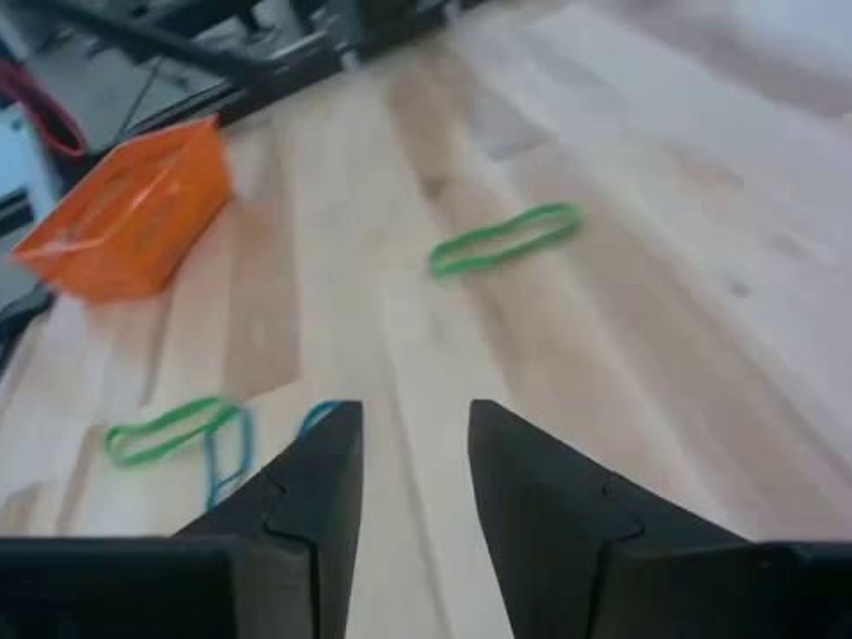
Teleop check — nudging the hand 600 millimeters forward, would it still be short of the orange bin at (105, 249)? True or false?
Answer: False
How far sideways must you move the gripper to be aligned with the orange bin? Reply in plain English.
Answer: Approximately 172 millimeters left.
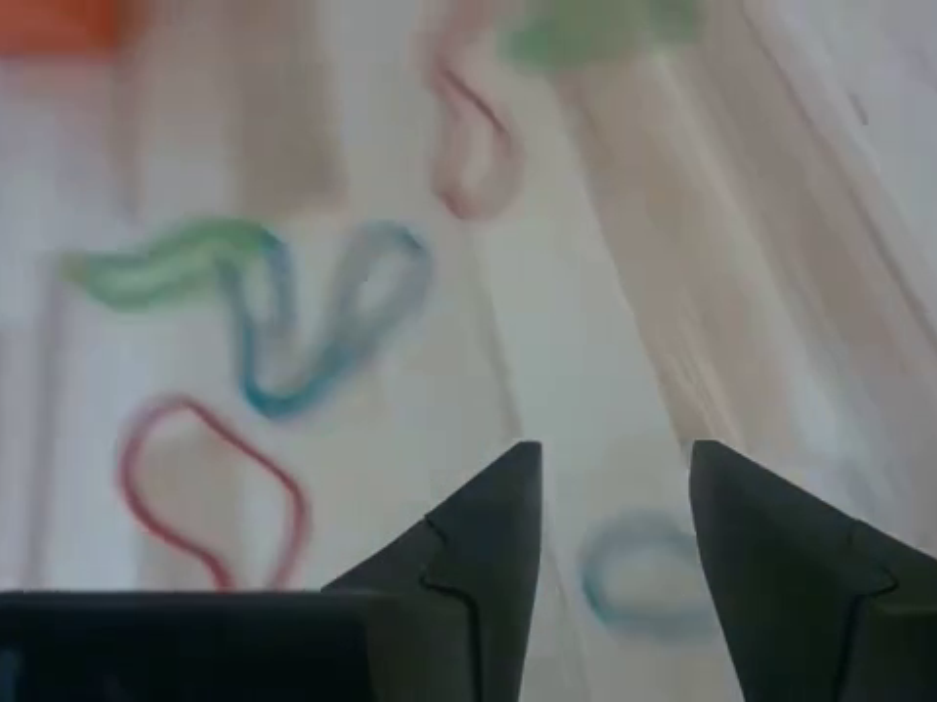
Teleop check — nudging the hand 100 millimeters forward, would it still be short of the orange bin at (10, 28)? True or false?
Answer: True
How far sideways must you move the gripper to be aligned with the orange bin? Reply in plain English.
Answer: Approximately 264 millimeters left.
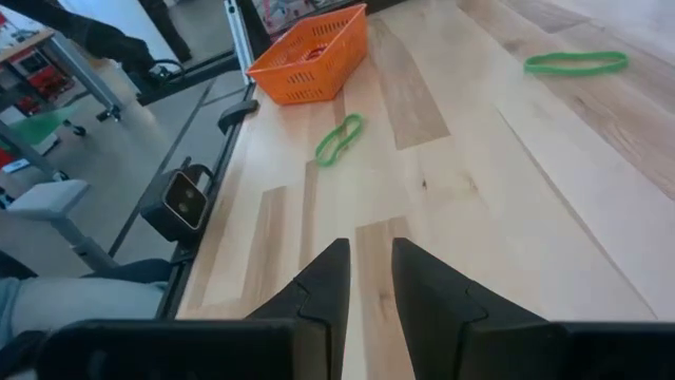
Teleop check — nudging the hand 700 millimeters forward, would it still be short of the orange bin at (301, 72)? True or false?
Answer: False
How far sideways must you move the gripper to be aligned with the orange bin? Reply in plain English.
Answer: Approximately 53 millimeters left.
